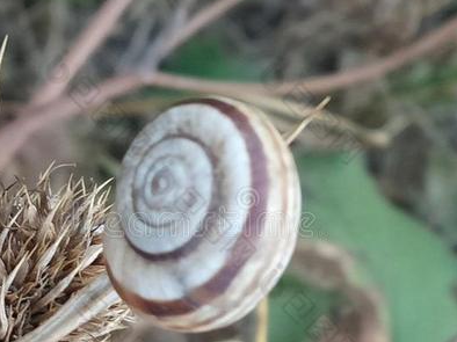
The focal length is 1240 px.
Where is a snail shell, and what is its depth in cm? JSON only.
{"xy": [203, 216], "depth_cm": 7.9}
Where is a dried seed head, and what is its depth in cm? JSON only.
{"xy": [38, 274], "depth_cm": 9.3}
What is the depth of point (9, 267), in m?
0.094
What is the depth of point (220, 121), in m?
0.080
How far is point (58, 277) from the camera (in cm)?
9.4
